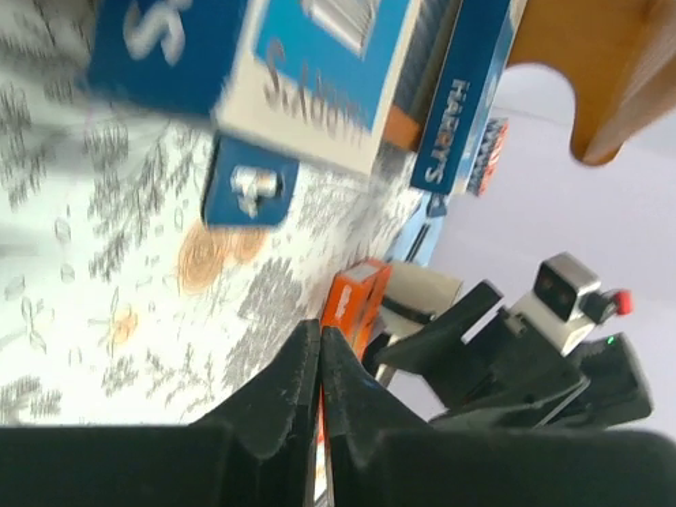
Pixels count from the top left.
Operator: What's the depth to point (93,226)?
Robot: 0.166 metres
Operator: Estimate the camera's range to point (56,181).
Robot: 0.147 metres
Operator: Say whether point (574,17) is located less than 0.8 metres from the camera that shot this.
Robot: yep
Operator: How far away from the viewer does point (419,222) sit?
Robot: 0.718 metres
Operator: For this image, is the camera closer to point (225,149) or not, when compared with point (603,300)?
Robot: yep
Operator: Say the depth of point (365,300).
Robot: 0.469 metres
